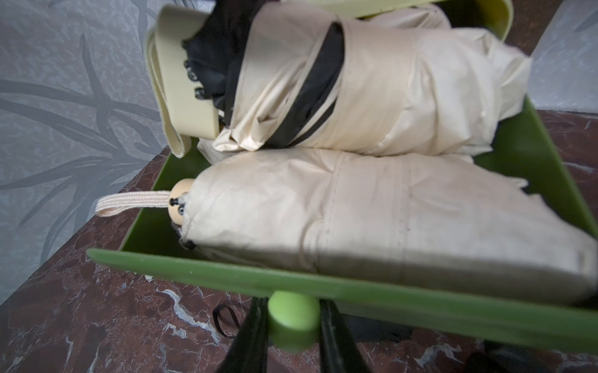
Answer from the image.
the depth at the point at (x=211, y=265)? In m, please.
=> 0.076 m.
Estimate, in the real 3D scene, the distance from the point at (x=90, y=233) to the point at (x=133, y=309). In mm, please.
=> 208 mm.
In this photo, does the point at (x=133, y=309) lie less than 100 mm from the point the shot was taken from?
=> No.
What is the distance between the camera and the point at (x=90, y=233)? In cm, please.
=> 39.8 cm.
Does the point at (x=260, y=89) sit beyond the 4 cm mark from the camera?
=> Yes.
